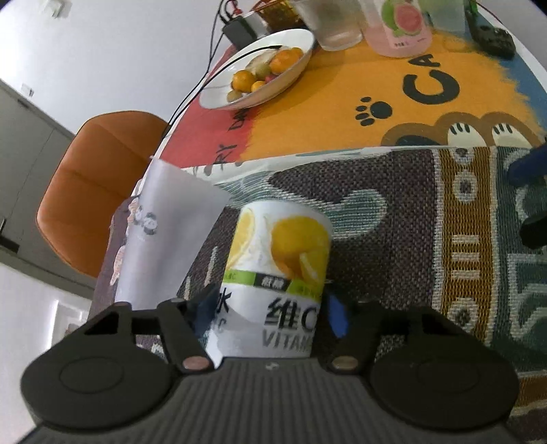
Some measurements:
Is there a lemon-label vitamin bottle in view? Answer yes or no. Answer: yes
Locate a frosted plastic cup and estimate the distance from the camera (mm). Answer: [164, 239], 198 mm
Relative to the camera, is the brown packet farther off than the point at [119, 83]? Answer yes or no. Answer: no brown packet in this image
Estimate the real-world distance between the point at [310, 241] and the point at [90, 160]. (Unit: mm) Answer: 686 mm
